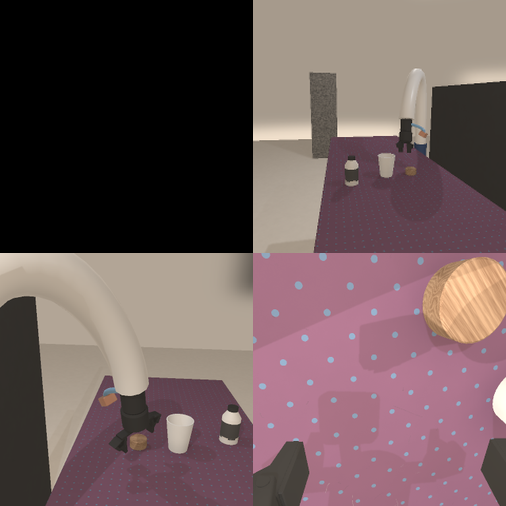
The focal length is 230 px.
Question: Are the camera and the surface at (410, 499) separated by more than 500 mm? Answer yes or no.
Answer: no

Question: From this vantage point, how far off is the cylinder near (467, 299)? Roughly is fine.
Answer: Depth: 142 mm.

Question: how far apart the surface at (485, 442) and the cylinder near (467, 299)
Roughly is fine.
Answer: They're about 149 mm apart.

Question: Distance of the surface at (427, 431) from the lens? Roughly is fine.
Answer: About 202 mm from the camera.

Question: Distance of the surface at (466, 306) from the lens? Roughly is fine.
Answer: It's about 143 mm away.

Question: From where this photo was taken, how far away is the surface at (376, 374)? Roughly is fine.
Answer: Estimated at 171 mm.

